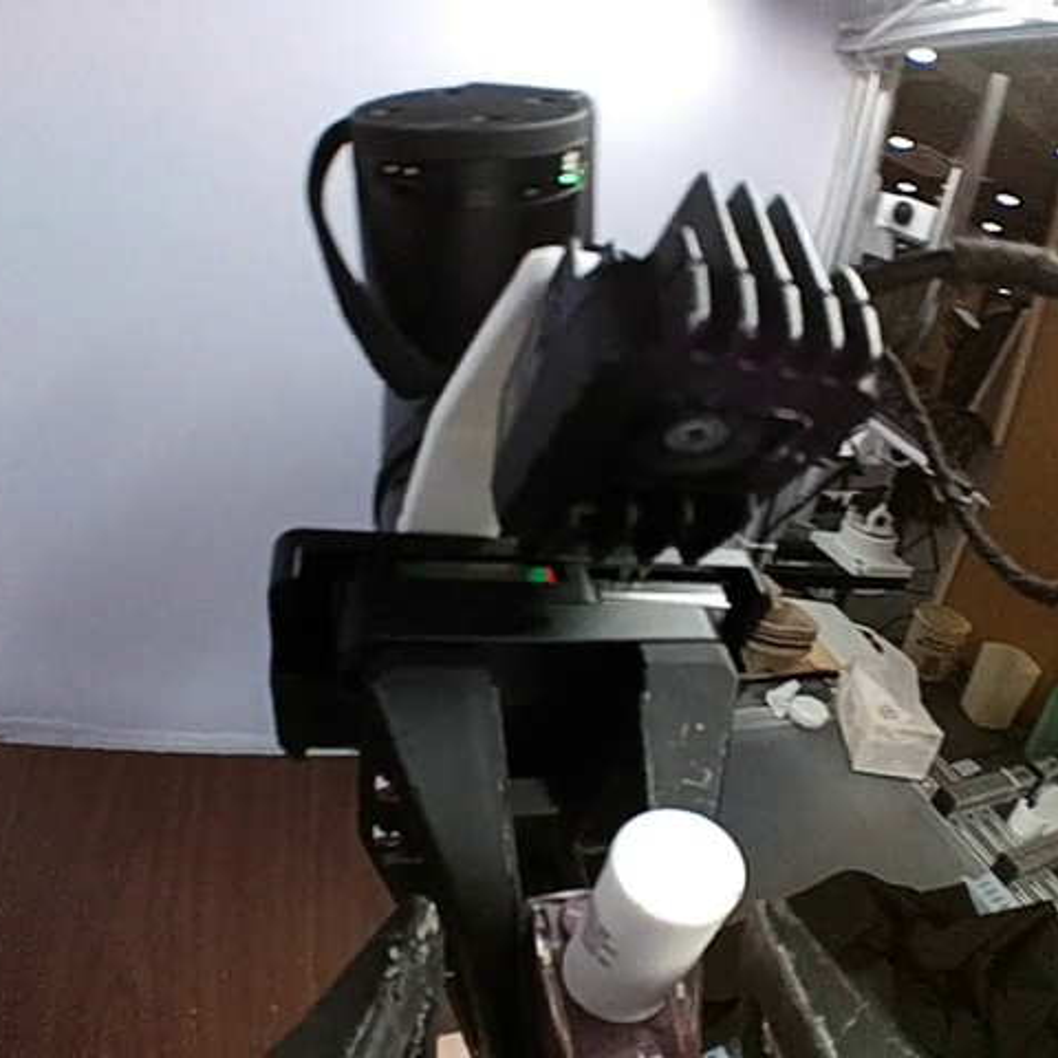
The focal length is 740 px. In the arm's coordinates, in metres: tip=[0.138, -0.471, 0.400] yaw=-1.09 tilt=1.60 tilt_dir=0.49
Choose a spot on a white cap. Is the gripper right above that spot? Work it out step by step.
White cap: pixel (671, 882)
Spot straight below the gripper: (594, 936)
Offset right in the image ≈ 0.005 m
Offset up in the image ≈ -0.010 m (measured in the arm's xy plane; from this camera angle, the point appears above the landing spot)
Image right, in the arm's axes = (cos(yaw), sin(yaw)) = (cos(-1.09), sin(-1.09)) = (0.462, -0.887)
Image up, in the arm's axes = (-sin(yaw), cos(yaw)) = (0.887, 0.462)
Move = offset right × image right + offset up × image up = 0.005 × (0.462, -0.887) + (-0.010) × (0.887, 0.462) = (-0.007, -0.009) m
Goal = tip + move = (0.138, -0.471) + (-0.007, -0.009) = (0.131, -0.480) m
Length of the move = √((-0.007)² + (-0.009)²) = 0.011 m
Lined up (within 0.02 m)? 0.011 < 0.02, so yes
